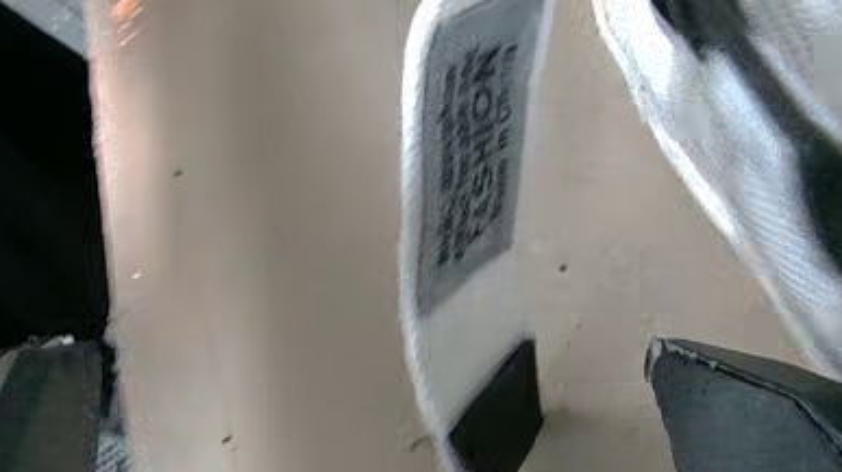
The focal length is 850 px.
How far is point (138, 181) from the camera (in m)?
0.211
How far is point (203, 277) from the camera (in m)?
0.183
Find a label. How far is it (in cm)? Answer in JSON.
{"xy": [481, 48], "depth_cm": 8.7}
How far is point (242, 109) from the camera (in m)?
0.198
